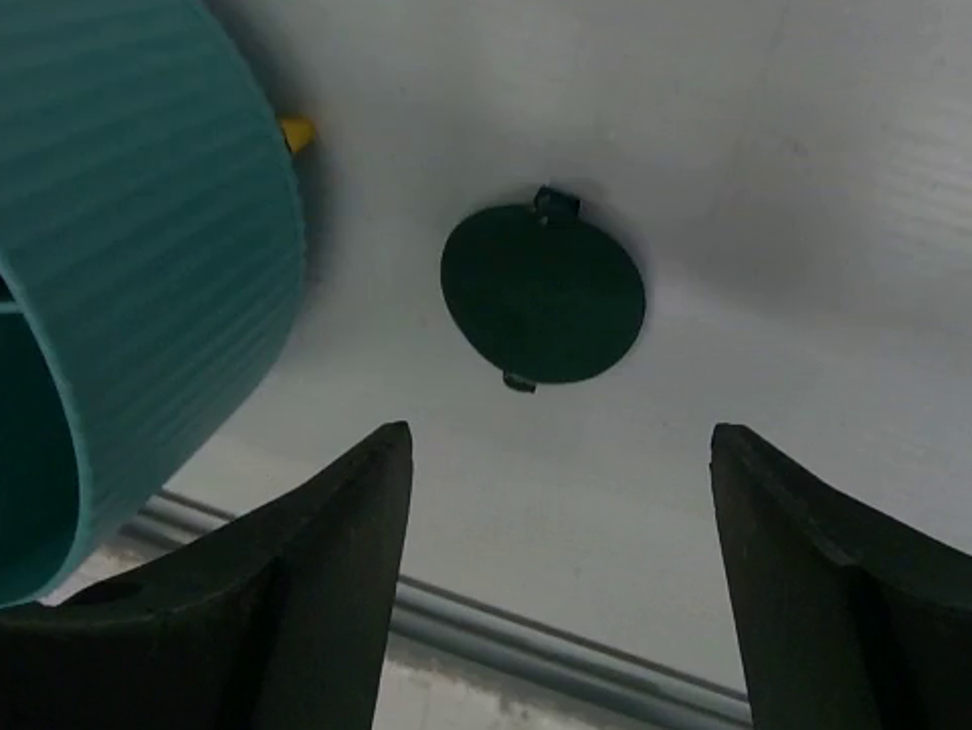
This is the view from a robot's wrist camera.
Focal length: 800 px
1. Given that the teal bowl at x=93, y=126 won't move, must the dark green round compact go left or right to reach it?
Left
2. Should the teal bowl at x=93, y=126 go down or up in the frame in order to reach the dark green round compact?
Down
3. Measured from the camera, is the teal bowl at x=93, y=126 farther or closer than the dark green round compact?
Closer
